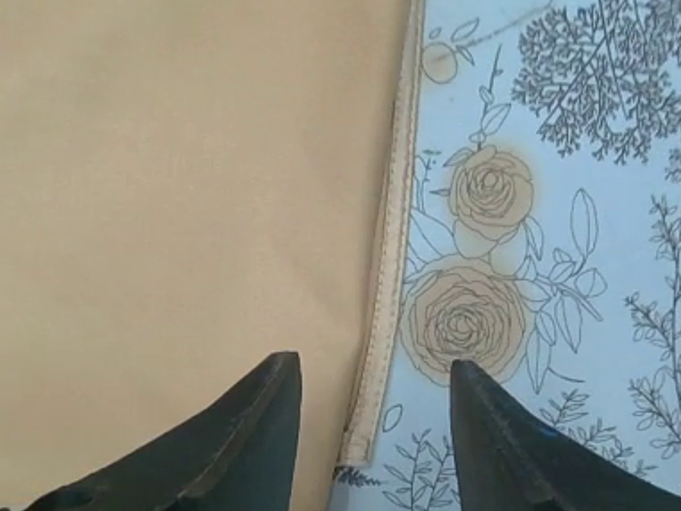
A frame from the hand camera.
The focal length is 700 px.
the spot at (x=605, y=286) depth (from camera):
212 millimetres
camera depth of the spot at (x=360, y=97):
214 millimetres
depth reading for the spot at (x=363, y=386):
209 millimetres
